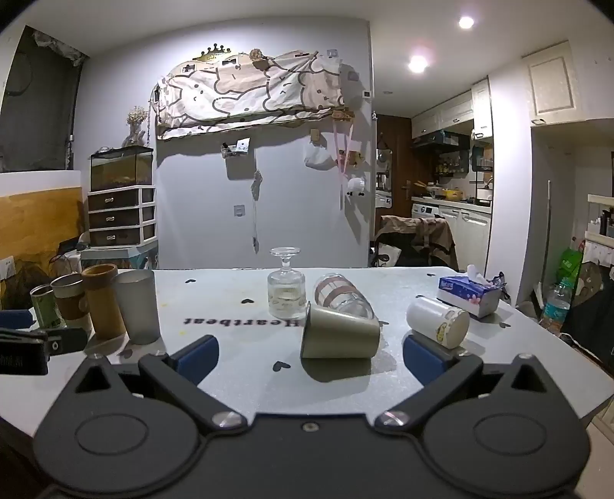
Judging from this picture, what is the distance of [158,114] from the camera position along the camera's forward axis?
112.7cm

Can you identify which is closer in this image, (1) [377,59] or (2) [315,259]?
(2) [315,259]

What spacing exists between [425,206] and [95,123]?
3046mm

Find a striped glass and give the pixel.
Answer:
(344, 296)

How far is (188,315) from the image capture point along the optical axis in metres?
0.52

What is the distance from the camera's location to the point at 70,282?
39.9cm

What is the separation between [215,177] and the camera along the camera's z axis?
1309mm

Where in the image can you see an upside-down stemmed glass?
(286, 286)

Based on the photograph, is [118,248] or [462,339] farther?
[118,248]

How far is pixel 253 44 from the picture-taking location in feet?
3.70

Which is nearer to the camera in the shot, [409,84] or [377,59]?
[377,59]

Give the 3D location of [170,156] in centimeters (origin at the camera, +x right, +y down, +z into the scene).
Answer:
(-73.1, -56.6, 125.6)

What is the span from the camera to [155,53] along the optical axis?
3.554 feet

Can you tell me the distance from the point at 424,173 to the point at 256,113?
109.37 inches

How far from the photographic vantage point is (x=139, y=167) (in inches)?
44.18

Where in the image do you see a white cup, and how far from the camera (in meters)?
(438,323), 0.400 meters

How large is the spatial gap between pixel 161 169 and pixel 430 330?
1425mm

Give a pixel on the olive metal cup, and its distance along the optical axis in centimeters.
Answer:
[340, 333], 36.3 centimeters

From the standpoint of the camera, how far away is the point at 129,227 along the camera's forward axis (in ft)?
3.70

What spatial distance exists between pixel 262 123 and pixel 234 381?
1.22 metres

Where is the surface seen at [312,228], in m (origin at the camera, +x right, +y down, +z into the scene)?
(-0.004, -0.191, 1.405)
